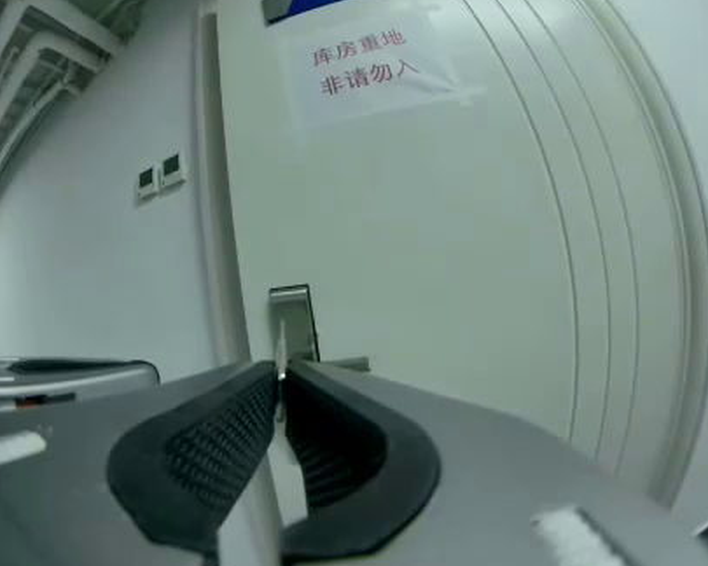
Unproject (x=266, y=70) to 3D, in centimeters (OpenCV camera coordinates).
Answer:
(-15.6, -42.5, 40.2)

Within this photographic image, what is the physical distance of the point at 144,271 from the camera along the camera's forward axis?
570 millimetres

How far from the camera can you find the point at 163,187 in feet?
1.75

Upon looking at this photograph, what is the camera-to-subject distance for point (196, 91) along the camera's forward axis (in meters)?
0.48

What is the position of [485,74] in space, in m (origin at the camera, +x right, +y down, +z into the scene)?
(0.257, -0.351, 0.377)

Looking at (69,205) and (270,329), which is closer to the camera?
(270,329)

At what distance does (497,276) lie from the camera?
1.358 ft

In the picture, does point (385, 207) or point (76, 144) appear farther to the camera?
point (76, 144)

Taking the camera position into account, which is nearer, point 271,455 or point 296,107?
point 296,107

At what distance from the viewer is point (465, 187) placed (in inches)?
15.88

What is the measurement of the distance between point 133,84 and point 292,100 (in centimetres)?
71.1

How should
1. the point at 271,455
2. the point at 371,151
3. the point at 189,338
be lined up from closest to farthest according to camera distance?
the point at 371,151
the point at 271,455
the point at 189,338

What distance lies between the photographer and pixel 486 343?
1.394 ft

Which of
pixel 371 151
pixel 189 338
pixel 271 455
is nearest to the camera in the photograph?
pixel 371 151

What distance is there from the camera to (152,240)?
1.824 ft

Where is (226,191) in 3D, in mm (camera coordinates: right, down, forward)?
(-275, -199, 503)

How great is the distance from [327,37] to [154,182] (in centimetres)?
56.9

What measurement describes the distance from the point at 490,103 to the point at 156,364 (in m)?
0.96

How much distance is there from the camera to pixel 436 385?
43.7cm

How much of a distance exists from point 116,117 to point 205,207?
612 mm

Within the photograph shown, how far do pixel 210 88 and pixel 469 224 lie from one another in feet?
2.15

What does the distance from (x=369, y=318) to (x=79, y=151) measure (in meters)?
1.24

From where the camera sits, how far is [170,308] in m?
0.56
